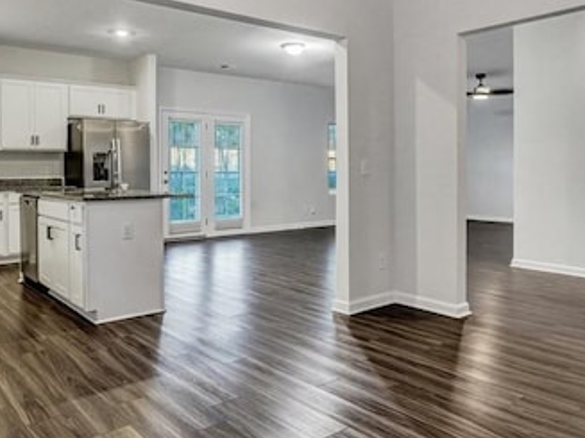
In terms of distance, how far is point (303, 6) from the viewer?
357 cm

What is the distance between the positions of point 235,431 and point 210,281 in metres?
2.97

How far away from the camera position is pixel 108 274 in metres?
3.81

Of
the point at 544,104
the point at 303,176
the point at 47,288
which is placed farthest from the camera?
the point at 303,176

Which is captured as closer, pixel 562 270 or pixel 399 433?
pixel 399 433

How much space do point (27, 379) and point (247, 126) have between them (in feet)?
21.8

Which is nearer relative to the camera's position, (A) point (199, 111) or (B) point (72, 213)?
(B) point (72, 213)

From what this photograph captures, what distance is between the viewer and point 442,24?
12.8 feet

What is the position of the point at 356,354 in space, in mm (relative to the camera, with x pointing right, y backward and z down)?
(384, -3237, 817)

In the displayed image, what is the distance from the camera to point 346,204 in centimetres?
403

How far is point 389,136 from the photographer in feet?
14.1

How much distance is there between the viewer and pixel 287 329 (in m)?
3.70

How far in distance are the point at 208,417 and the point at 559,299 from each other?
136 inches

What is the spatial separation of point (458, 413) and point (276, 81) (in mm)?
7618

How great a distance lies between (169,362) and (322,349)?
0.96m

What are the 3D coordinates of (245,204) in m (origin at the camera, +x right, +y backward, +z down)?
(-0.85, -9.00, -0.28)

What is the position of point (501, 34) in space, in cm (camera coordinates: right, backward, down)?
(252, -607, -225)

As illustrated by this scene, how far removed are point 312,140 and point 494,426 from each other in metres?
7.99

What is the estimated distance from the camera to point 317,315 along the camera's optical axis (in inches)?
160

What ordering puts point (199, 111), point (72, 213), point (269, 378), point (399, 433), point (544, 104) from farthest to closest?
point (199, 111) → point (544, 104) → point (72, 213) → point (269, 378) → point (399, 433)

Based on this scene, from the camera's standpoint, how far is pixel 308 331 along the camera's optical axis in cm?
367

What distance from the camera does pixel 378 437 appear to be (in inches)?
89.6

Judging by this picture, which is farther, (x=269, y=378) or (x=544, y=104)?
(x=544, y=104)
